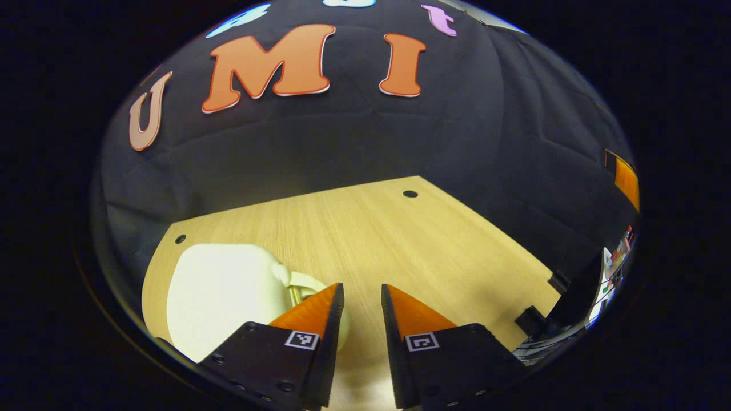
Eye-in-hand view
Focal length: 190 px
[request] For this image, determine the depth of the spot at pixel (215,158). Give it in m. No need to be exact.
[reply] 0.42 metres
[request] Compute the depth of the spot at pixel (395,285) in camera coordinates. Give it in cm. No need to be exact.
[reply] 34 centimetres
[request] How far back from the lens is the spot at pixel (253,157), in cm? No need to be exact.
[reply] 49 centimetres
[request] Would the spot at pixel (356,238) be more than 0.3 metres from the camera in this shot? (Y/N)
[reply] Y
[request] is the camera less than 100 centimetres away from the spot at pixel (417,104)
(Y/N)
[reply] Y
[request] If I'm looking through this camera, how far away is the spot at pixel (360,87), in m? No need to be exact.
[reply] 0.46 metres
